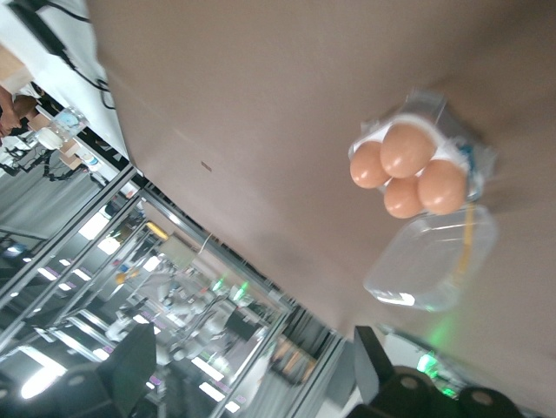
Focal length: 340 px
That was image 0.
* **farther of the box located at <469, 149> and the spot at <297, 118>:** The spot at <297, 118>.
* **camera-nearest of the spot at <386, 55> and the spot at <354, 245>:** The spot at <386, 55>.
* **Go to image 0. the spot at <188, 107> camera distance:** 58.2 centimeters.
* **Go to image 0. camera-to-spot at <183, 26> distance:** 39.6 centimeters.
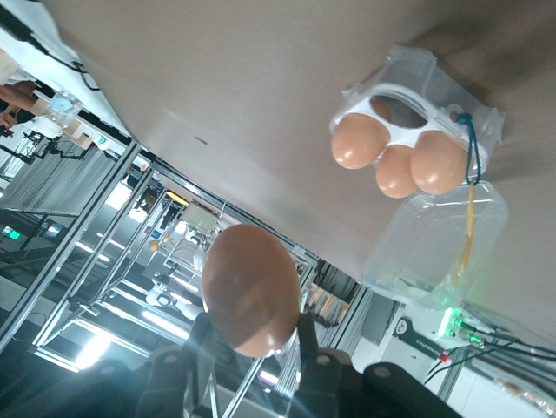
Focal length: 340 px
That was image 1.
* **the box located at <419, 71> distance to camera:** 21.3 centimeters.
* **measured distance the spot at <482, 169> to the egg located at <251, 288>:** 17.1 centimeters.
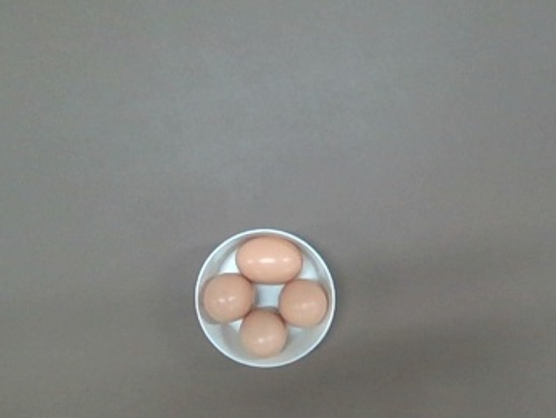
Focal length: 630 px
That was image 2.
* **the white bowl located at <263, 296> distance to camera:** 54.5 centimeters.
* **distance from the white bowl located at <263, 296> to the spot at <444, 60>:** 25.8 centimeters.
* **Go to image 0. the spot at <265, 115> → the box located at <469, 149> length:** 26.2 centimeters.
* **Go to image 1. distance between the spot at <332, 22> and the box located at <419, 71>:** 7.0 centimeters.
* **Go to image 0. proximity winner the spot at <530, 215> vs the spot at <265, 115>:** The spot at <530, 215>.
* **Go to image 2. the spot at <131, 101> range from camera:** 56.9 centimeters.
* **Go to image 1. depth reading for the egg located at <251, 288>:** 14.4 centimeters.
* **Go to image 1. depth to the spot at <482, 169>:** 21.7 centimeters.
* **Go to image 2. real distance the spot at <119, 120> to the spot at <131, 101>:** 2.0 centimeters.
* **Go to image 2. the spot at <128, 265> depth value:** 57.7 centimeters.
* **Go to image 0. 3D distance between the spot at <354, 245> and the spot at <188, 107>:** 38.4 centimeters.
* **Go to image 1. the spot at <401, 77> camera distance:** 21.2 centimeters.
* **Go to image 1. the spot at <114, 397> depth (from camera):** 10.2 centimeters.
